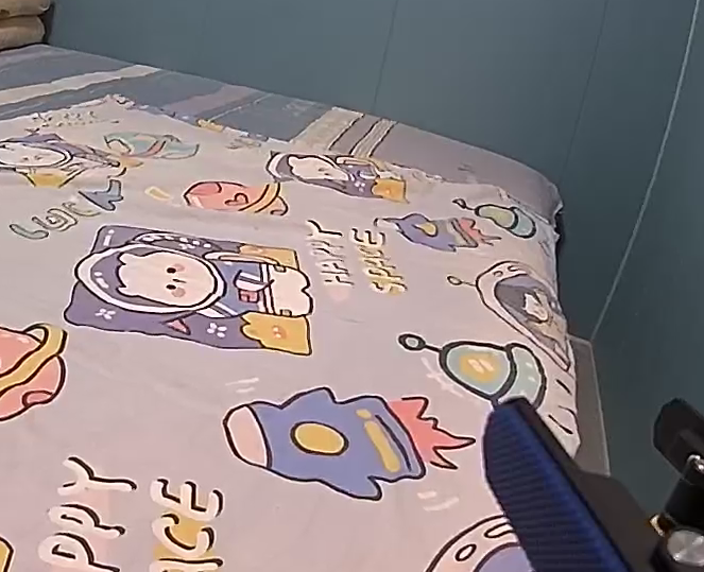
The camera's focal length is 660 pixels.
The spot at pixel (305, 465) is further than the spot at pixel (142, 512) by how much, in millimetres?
95 mm.
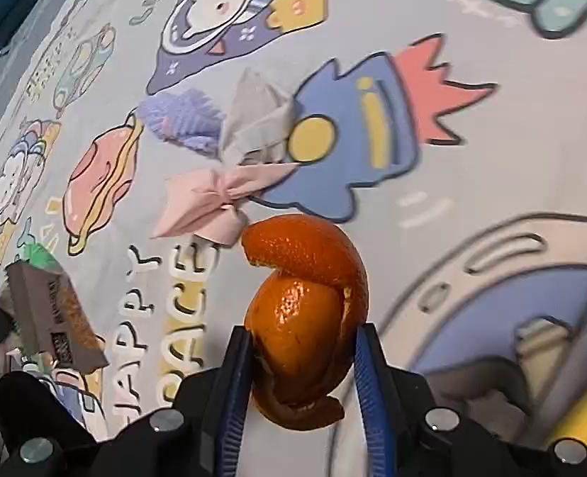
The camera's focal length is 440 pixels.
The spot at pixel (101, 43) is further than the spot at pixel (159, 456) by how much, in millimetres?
574 mm.
